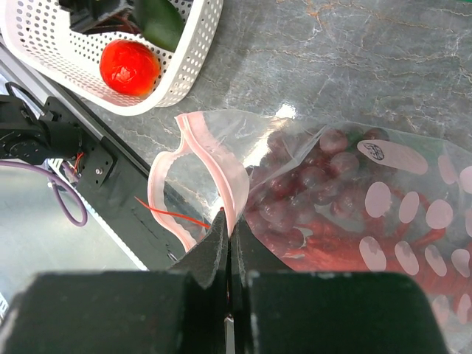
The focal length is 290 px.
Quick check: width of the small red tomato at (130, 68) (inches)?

3.0in

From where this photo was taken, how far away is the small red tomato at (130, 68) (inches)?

14.9in

